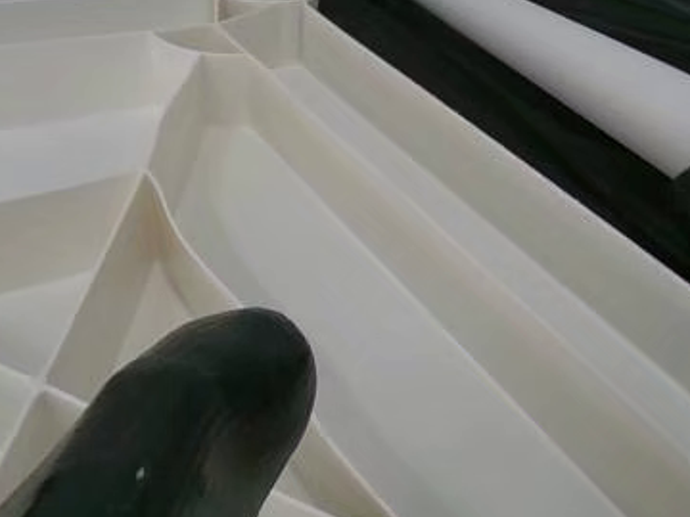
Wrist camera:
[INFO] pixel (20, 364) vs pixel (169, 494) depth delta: 150 mm.
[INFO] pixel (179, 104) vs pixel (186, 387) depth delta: 233 mm.
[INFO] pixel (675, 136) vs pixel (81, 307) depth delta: 77 mm.
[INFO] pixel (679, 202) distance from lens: 231 mm.
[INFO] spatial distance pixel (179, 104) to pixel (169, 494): 261 mm.
